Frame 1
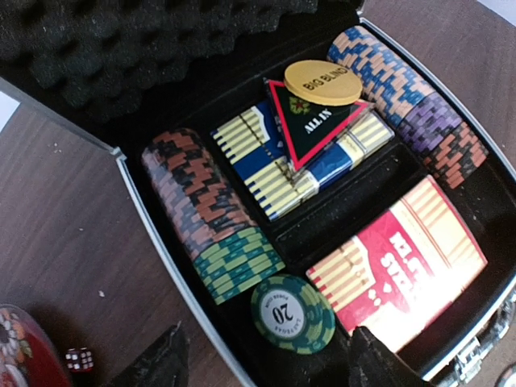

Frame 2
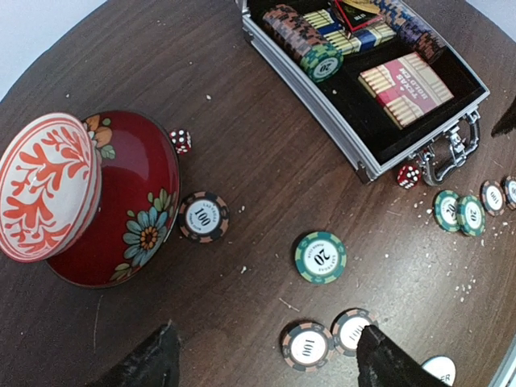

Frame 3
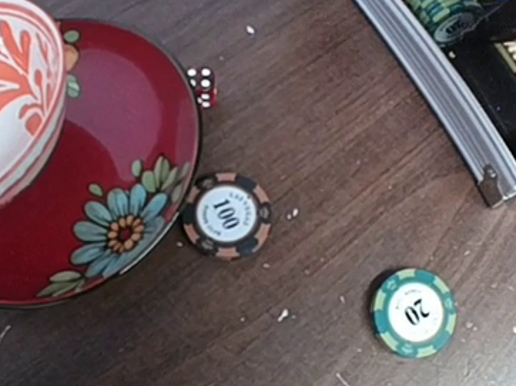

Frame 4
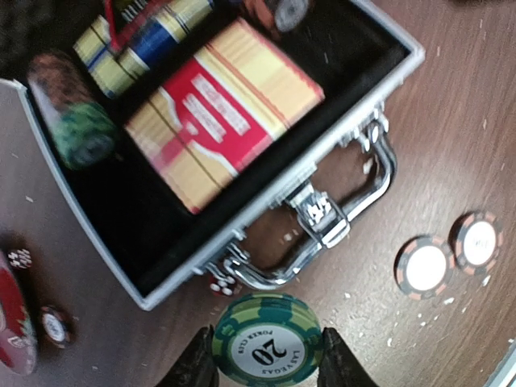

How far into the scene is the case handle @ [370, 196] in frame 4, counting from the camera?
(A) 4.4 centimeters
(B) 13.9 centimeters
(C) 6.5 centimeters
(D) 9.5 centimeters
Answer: B
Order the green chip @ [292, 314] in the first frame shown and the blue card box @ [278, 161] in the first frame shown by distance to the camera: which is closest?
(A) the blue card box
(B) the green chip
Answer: B
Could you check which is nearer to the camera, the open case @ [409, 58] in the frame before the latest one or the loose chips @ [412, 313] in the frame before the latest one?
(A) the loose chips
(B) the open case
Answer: A
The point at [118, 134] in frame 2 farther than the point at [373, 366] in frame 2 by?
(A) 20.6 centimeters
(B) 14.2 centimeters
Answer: B
